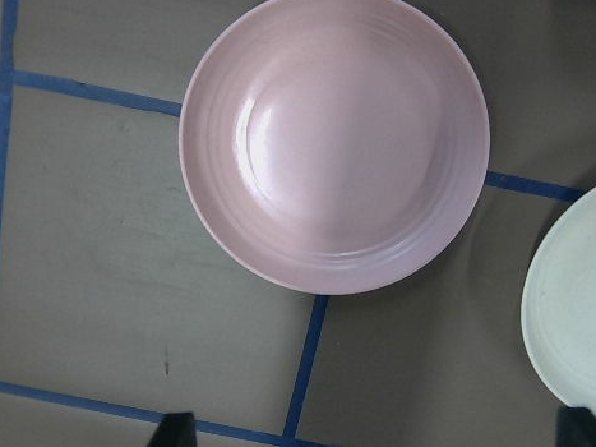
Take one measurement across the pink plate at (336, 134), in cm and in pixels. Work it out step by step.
True size ≈ 19.8 cm
Edges: (180, 139), (488, 139)
Size in the image = 488 − 180 = 308 px
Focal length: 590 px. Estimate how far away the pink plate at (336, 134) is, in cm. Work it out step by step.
Depth = focal length × true size ÷ size in the image = 590 × 19.8 ÷ 308 = 37.9 cm
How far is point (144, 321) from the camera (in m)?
0.424
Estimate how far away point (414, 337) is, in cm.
42.6
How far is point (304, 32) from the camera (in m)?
0.364
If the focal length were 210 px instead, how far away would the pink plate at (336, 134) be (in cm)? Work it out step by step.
Depth = focal length × true size ÷ size in the image = 210 × 19.8 ÷ 308 = 13.5 cm
